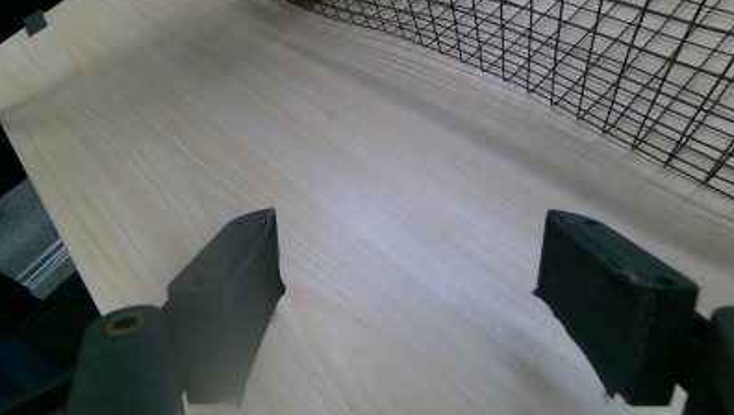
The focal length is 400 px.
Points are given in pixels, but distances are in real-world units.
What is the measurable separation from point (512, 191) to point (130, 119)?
251 mm

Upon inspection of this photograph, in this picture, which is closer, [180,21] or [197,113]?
[197,113]

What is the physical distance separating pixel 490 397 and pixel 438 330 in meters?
0.027

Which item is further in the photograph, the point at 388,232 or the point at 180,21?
the point at 180,21

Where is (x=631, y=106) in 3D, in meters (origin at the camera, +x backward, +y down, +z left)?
(-0.171, -0.044, -0.114)

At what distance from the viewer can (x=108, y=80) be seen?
0.311 m

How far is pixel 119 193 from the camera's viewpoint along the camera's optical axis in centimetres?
23.6

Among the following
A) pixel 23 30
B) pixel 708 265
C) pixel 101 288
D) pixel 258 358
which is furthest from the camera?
pixel 23 30

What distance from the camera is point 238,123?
0.786 feet

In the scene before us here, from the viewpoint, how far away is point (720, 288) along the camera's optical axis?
0.128m

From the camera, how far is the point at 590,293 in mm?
81

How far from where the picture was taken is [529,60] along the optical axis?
7.62 inches

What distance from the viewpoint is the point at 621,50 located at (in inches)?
7.35

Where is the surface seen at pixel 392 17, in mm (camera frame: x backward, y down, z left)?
(-250, -118, -16)

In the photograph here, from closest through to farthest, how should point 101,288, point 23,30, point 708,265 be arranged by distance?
1. point 708,265
2. point 101,288
3. point 23,30

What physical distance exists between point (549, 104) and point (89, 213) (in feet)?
0.836

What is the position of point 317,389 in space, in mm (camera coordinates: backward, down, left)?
(-148, 67, 18)

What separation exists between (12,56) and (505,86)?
455 mm

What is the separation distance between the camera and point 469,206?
168 mm

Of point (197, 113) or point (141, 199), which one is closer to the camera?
point (141, 199)

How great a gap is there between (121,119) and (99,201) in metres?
0.070

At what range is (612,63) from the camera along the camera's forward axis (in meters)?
0.185

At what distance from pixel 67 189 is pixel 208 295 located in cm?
24.7
